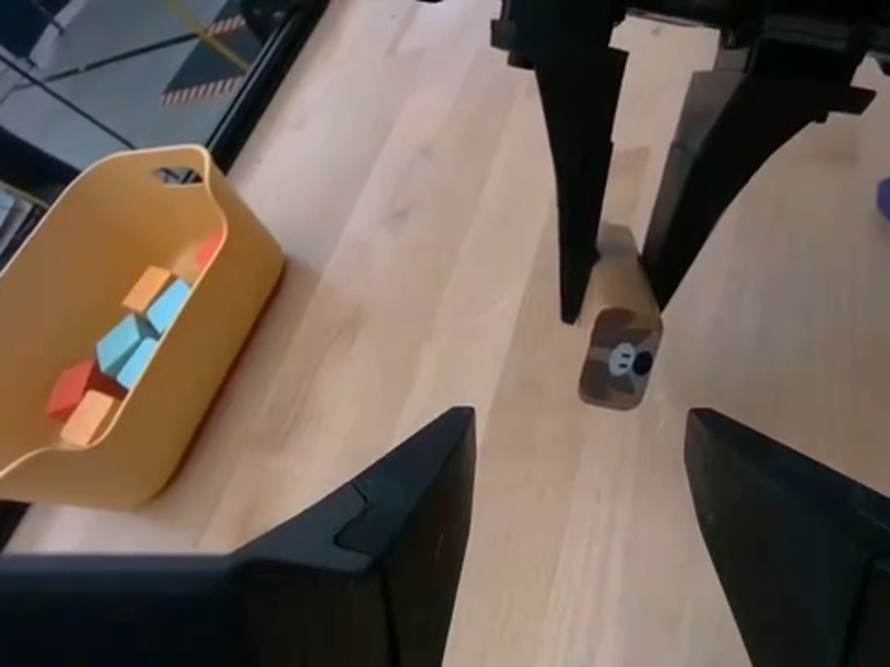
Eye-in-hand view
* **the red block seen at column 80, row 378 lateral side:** left
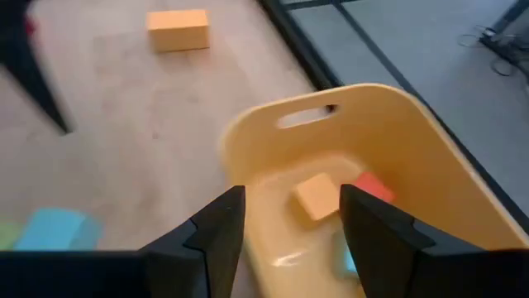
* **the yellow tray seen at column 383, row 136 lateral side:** right
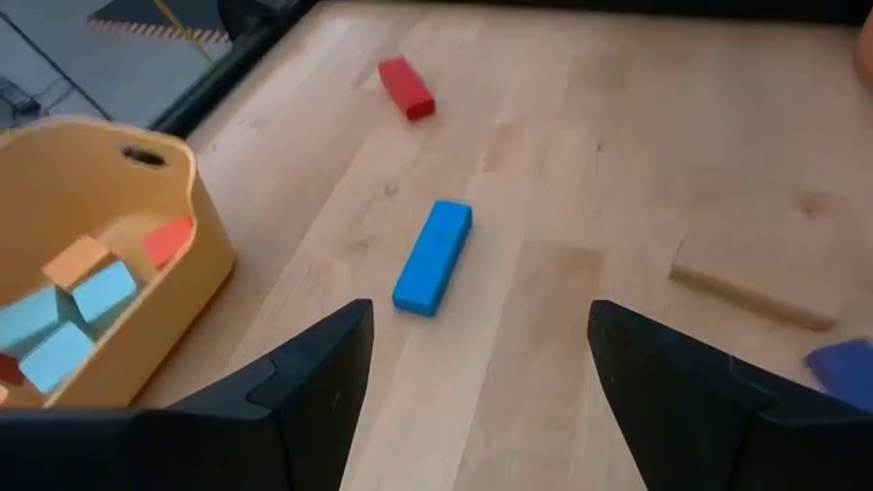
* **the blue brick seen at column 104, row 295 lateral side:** left
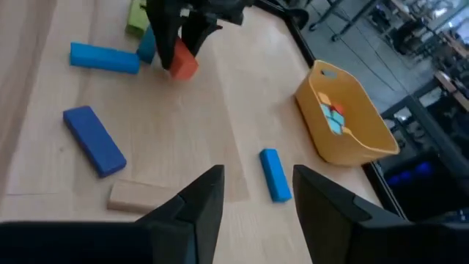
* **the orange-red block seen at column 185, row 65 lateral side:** left
